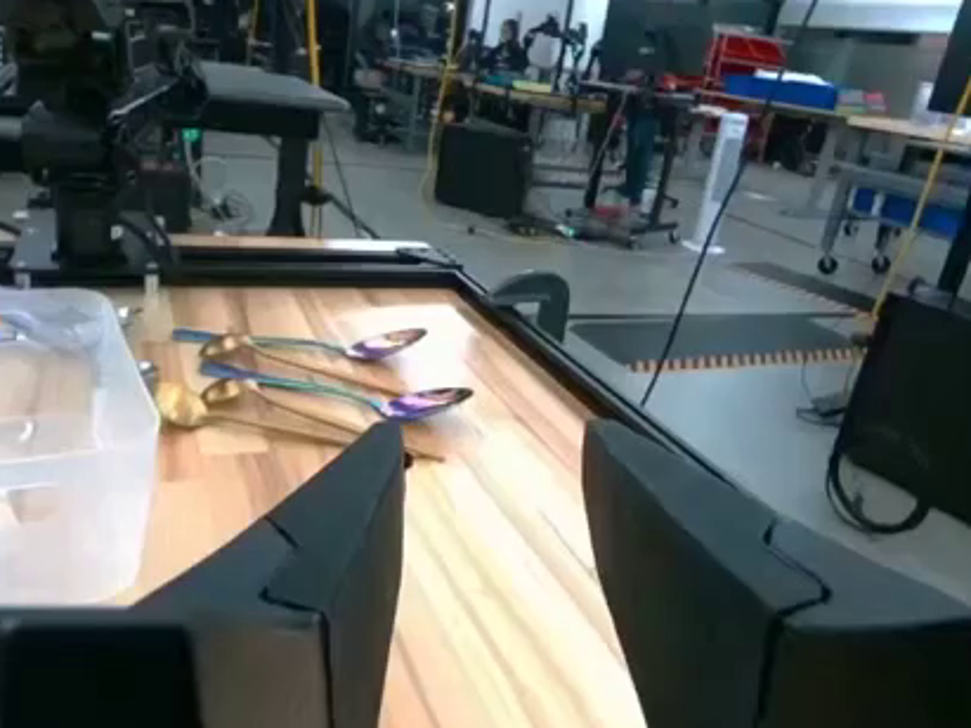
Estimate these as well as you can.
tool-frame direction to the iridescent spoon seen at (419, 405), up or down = down
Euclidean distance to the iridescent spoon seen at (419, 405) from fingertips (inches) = 17.1
